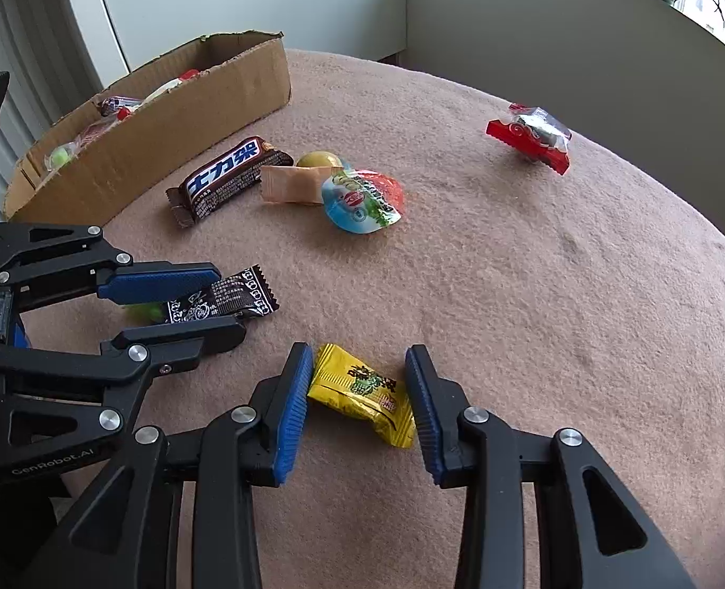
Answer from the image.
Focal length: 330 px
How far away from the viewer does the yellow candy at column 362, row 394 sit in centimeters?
From the viewpoint of this photo, the yellow candy at column 362, row 394 is 10.8 cm away.
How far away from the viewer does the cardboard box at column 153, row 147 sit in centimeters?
From the viewpoint of this photo, the cardboard box at column 153, row 147 is 17.2 cm away.
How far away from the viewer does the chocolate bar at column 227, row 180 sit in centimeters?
From the viewpoint of this photo, the chocolate bar at column 227, row 180 is 16.6 cm away.
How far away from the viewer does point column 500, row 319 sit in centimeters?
From the viewpoint of this photo, point column 500, row 319 is 13.3 cm away.
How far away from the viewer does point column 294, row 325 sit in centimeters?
From the viewpoint of this photo, point column 294, row 325 is 13.5 cm away.
